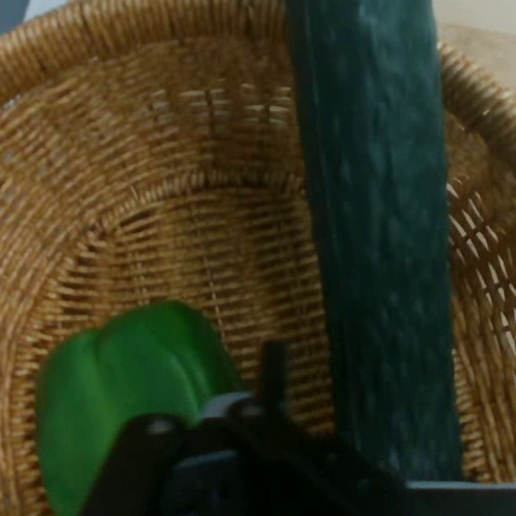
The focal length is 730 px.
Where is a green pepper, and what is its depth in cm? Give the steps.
Location: (158, 359)
Edge pixels: (39, 457), (207, 321)
Apparent size = sqrt((207 - 39)**2 + (457 - 321)**2) = 216 px
Physical size ~ 6.8 cm
Depth = focal length * physical size / apparent size = 730 * 6.8 / 216 = 23.0 cm
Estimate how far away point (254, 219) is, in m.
0.281
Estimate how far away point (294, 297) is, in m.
0.275
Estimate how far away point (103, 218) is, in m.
0.283
